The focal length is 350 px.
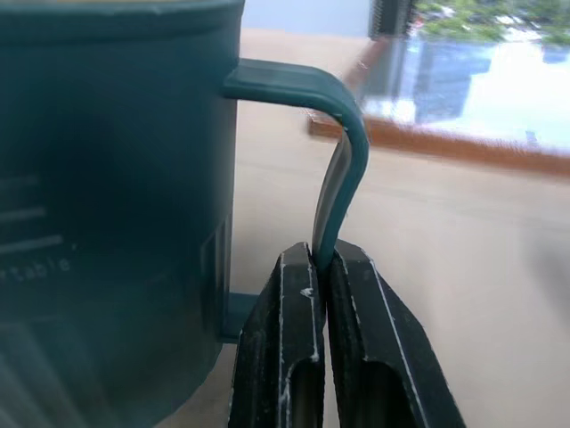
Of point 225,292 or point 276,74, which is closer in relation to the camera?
point 276,74

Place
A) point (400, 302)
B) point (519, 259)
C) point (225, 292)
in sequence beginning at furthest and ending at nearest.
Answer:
point (519, 259) > point (225, 292) > point (400, 302)

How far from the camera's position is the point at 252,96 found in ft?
0.225

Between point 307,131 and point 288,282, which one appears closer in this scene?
point 288,282

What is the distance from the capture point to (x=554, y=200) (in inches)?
7.35

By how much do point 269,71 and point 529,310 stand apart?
0.432ft

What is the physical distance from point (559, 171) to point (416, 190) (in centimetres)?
8.9

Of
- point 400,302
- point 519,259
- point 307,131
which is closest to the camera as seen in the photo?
point 400,302

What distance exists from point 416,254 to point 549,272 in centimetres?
5.4

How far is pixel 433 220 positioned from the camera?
0.174m

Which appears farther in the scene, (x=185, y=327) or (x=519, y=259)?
(x=519, y=259)

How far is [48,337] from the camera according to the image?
0.225 feet

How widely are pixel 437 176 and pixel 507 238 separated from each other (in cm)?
5.7

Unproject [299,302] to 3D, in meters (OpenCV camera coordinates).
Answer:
(0.004, 0.017, 0.067)

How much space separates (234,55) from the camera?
0.224 ft

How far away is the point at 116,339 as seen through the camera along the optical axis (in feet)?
0.251

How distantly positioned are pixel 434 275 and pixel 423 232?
2.8cm

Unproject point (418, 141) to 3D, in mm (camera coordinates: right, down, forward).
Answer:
(88, -46, 225)

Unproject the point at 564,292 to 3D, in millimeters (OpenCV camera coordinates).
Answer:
(113, 31, 138)

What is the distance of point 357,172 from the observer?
7.1 cm

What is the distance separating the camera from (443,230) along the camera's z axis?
16.8 centimetres

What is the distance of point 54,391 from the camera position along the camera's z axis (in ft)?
0.248
